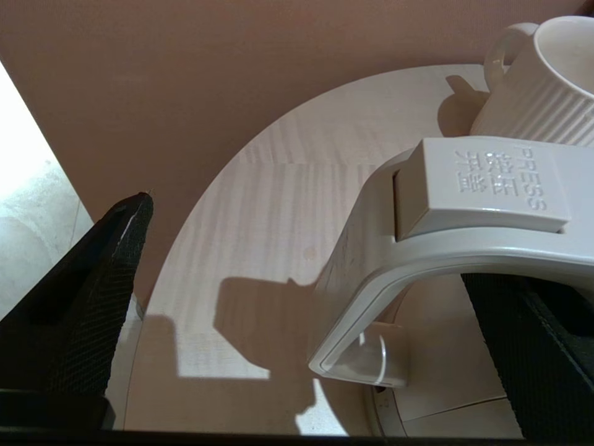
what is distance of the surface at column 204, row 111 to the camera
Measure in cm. 47.5 centimetres.
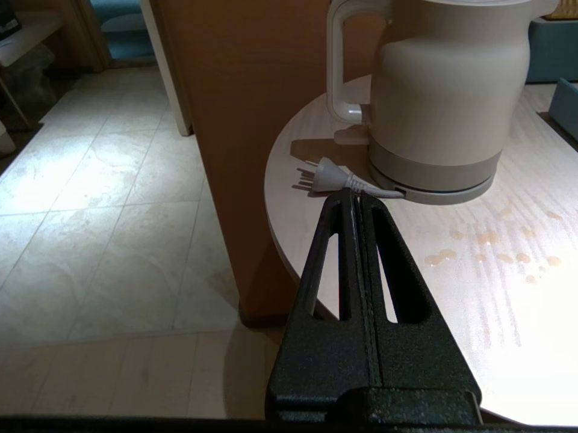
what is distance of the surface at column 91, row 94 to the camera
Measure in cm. 248.7 centimetres.
